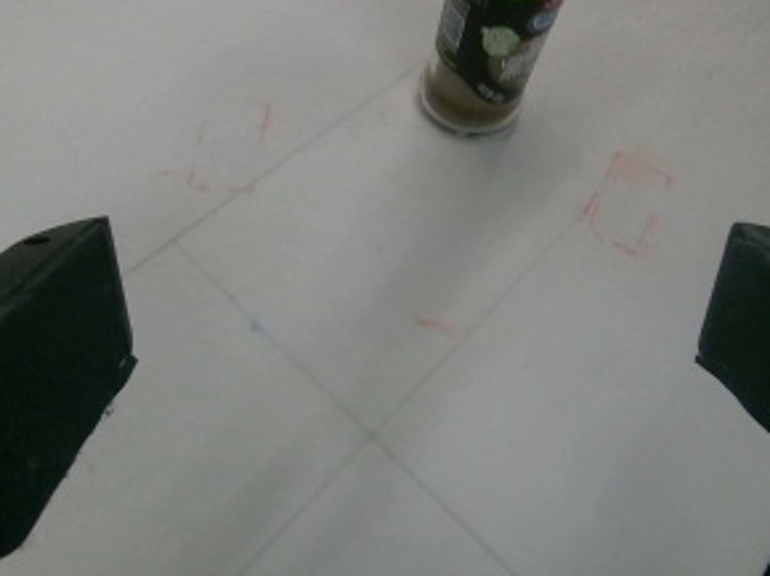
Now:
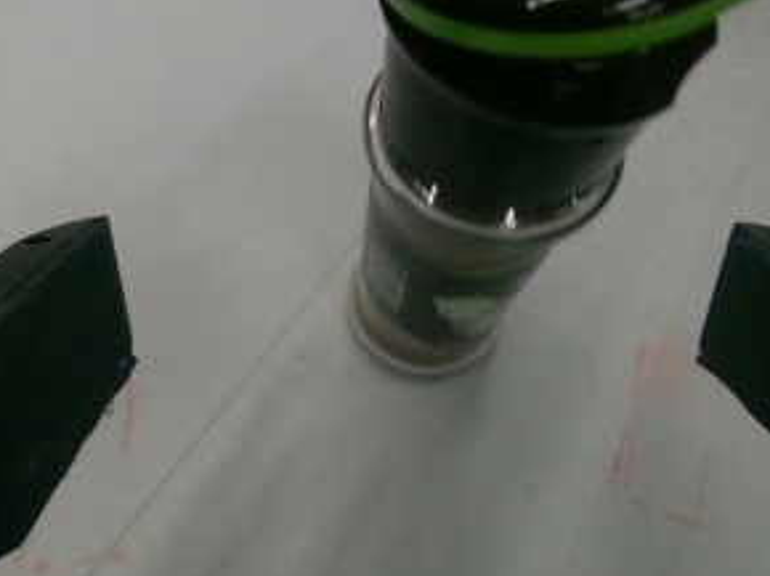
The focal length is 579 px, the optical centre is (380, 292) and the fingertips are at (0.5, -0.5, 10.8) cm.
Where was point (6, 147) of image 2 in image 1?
out of view
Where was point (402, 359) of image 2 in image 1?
[451, 120]
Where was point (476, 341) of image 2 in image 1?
[502, 102]
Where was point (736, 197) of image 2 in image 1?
[708, 81]
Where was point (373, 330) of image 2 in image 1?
[434, 92]
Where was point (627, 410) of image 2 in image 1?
[599, 184]
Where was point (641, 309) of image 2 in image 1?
[622, 130]
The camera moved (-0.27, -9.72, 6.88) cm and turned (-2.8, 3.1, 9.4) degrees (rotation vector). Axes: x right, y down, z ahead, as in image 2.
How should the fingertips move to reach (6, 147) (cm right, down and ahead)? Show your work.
In image 1: out of view, so can't triangulate
Depth by eye ≈ 17.4 cm
Right of the camera ≈ -11.4 cm
Down from the camera ≈ -4.4 cm
From the fingertips = (right, down, depth) - fingertips = (-11.4, -4.4, 17.4) - (0.5, -0.5, 10.8) = (-11.9, -3.9, 6.6) cm
If I closed now, would that point be between the fingertips? no
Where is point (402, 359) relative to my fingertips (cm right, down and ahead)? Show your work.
In image 1: (451, 120)
Lens distortion: small
Corrected for the turn = (451, 120) rotated by (2.8, -3.1, -9.4) degrees = (389, 83)
Shift in y = 83 - 359 = -276 px
Pixels from centre = 83 - 292 = -209 px
Depth = (focal length · move down - pixels from centre · move ahead) / shift = (579 · (-9.72) - (-209) · 6.88) / (-276) = (-5627.88 - (-1437.92)) / (-276) = -4189.96 / (-276) = 15.2 cm
Right of the camera = (x - centre x) · depth / focal length = (402 - 380) · 15.2 / 579 = 0.6 cm
Down from the camera = (y - centre y) · depth / focal length = (359 - 292) · 15.2 / 579 = 1.8 cm
From the fingertips = (right, down, depth) - fingertips = (0.6, 1.8, 15.2) - (0.5, -0.5, 10.8) = (0.1, 2.3, 4.4) cm
If I closed now, would that point be between the fingertips? no
